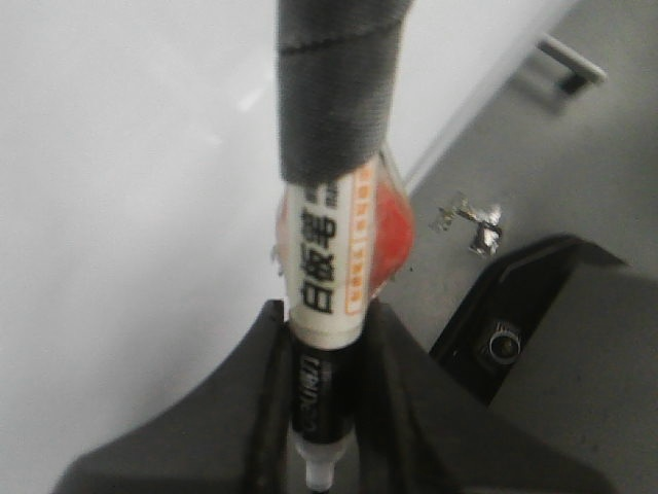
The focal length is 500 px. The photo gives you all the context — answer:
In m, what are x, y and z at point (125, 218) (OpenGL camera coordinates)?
(-0.097, 0.003, -0.241)

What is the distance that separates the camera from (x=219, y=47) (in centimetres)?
23.2

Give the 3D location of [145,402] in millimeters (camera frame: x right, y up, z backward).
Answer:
(-107, -104, -296)

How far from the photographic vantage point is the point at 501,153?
3.652 feet

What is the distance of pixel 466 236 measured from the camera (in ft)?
3.556

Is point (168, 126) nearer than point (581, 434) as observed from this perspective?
Yes

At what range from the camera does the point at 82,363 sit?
10.09 inches

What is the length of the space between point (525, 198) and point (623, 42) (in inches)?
16.94

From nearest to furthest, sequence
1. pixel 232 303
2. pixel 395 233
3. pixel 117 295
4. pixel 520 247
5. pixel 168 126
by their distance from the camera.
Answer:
pixel 395 233 → pixel 168 126 → pixel 117 295 → pixel 232 303 → pixel 520 247

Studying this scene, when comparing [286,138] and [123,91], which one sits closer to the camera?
[286,138]

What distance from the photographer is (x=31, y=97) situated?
0.631 feet

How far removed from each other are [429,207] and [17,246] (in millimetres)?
954

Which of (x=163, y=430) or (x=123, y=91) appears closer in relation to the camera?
(x=163, y=430)

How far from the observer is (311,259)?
0.301 ft

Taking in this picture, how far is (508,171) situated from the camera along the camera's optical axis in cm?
110.5

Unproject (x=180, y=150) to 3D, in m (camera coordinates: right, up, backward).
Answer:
(-0.072, 0.036, -0.245)

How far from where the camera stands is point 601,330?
69.0 centimetres

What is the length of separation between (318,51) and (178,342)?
0.258 meters

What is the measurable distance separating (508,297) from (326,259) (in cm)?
89.7

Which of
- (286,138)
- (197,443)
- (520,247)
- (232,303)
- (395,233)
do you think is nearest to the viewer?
(197,443)

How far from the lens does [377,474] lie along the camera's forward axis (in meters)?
0.082

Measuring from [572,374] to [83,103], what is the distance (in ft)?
2.254

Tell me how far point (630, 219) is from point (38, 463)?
1.142 metres
